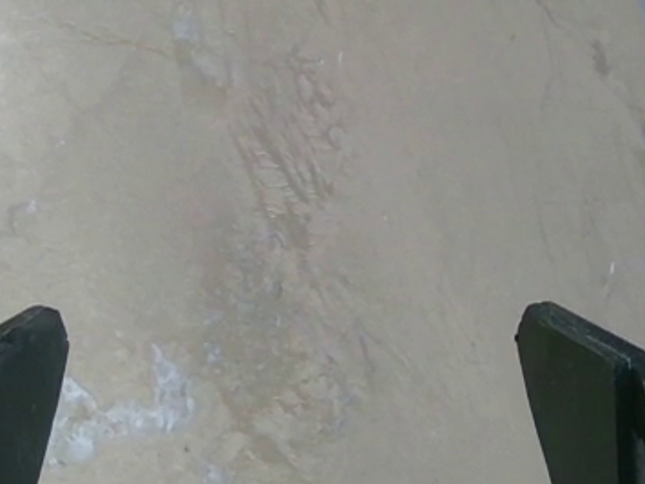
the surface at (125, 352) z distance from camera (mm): 300
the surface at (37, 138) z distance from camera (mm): 296
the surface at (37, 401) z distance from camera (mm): 132
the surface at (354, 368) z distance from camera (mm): 354
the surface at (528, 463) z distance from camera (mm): 398
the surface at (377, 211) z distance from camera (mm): 378
